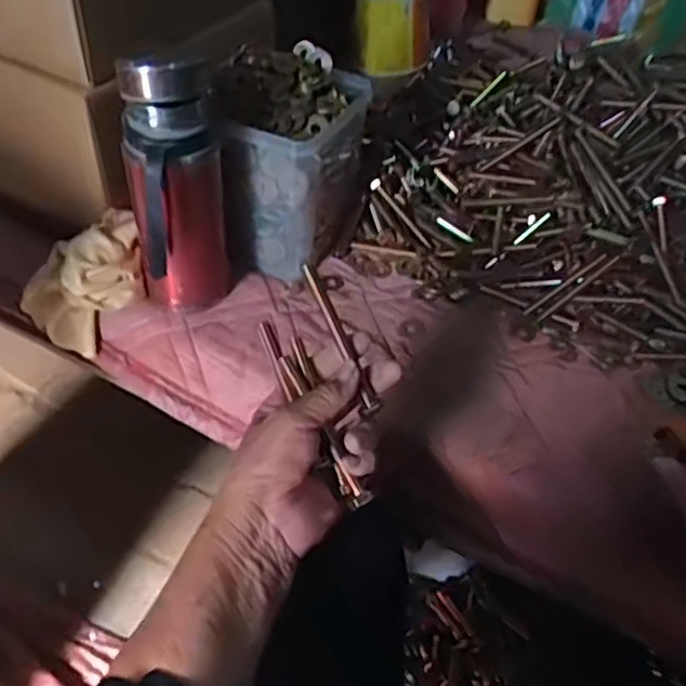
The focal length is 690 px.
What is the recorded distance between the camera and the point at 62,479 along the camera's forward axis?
99.4cm

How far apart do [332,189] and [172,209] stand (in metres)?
0.172

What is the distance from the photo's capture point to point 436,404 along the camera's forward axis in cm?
57.6

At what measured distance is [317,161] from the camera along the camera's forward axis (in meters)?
0.610

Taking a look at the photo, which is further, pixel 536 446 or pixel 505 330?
pixel 505 330

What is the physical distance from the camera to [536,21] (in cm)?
113.3

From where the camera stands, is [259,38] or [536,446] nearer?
[536,446]

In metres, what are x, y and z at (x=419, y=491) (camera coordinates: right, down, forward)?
(0.065, 0.127, 0.585)

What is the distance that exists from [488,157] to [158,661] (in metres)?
0.585

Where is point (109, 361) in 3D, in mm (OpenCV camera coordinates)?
(-220, 18, 648)

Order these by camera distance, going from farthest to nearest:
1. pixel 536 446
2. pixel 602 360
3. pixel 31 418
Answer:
pixel 31 418 → pixel 602 360 → pixel 536 446

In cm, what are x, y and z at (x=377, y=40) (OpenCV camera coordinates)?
(4.7, -41.5, 94.3)

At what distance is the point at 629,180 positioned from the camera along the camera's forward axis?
683 millimetres

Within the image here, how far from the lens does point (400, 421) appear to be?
21.60 inches

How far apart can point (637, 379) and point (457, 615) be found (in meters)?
0.400

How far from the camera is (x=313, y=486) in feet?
1.336

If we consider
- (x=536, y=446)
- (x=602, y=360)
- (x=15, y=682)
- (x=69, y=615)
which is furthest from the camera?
(x=69, y=615)

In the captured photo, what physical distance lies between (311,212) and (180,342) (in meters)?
0.172

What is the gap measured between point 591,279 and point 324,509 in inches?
15.10

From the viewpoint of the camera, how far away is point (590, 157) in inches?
26.97

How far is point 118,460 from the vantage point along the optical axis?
1.005 metres

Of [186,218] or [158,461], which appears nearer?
[186,218]

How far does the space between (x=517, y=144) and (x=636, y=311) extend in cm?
21.0
